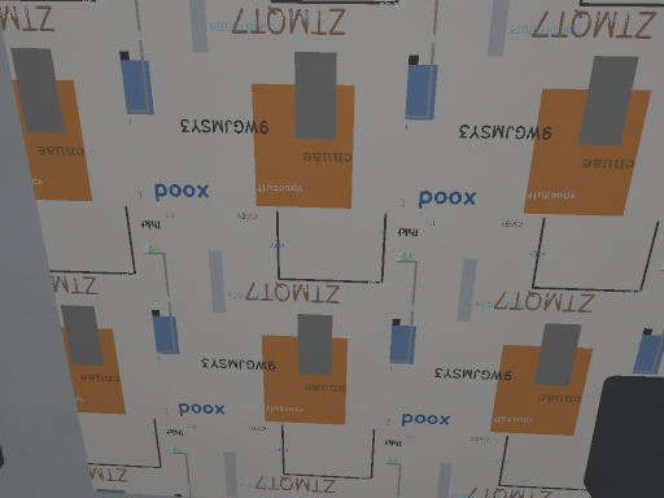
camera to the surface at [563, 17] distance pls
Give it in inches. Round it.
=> 5 inches
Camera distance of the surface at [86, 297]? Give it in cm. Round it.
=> 17 centimeters
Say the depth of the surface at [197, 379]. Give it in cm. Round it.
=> 18 centimeters
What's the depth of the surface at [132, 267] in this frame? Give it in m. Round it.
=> 0.16 meters
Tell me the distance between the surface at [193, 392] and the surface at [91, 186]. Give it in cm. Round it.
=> 8 centimeters
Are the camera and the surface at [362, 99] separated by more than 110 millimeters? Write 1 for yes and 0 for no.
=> 1
